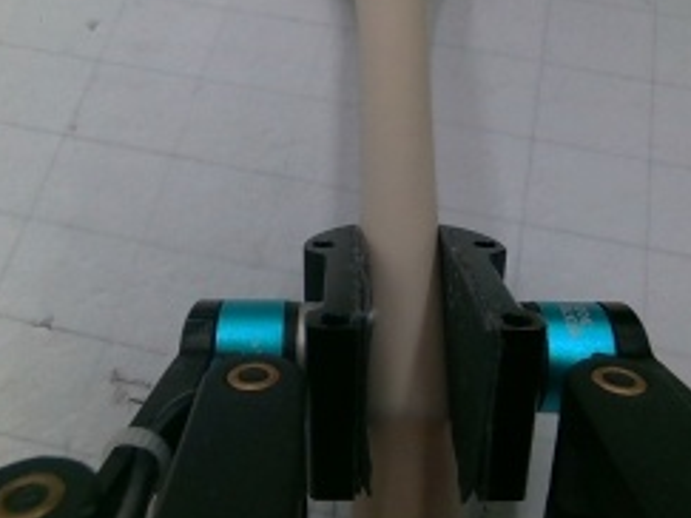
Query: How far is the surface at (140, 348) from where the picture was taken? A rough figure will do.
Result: Approximately 4 inches.
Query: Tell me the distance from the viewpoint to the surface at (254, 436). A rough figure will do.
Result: Approximately 2 inches.
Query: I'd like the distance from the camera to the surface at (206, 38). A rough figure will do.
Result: Approximately 5 inches.
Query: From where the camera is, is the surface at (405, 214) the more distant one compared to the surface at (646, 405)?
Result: Yes.
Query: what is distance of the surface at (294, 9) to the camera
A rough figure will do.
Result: Approximately 5 inches.
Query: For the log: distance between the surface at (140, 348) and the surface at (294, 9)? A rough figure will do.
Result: Approximately 3 inches.
